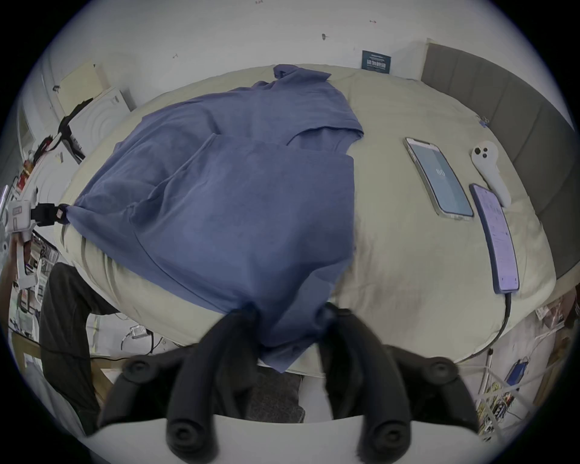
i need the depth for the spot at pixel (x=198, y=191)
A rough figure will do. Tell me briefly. Around 16 cm.
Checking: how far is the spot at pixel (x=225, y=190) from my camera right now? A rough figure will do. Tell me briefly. Estimated at 16 cm.
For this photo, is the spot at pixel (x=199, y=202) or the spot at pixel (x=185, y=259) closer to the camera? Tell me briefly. Going with the spot at pixel (x=185, y=259).
